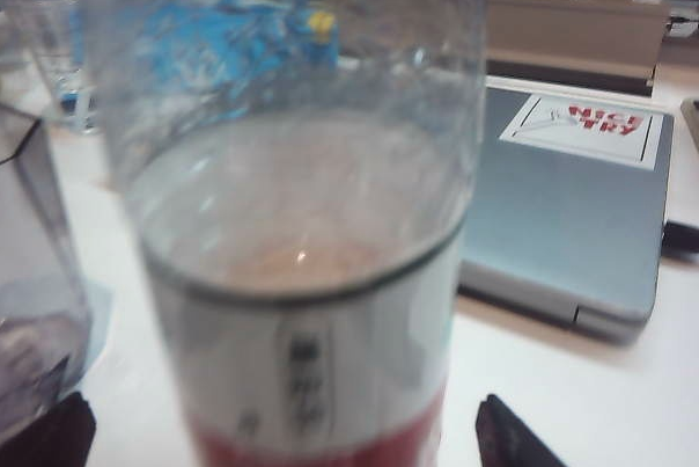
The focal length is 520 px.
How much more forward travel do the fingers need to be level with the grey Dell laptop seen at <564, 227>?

15.6 centimeters.

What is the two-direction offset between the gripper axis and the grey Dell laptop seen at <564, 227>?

Right: 11.8 centimeters, down: 6.2 centimeters.

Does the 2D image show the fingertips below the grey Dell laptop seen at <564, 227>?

Yes.

